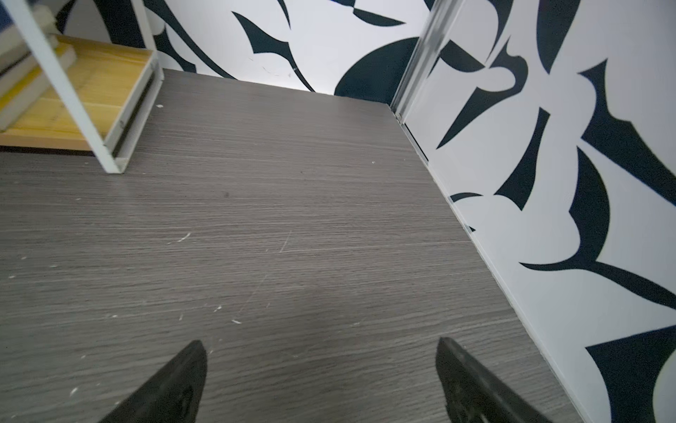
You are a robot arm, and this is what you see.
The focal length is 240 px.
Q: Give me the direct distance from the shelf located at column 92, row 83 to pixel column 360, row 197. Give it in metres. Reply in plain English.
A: Just about 0.331 m.
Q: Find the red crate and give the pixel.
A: I don't see any red crate in this image.
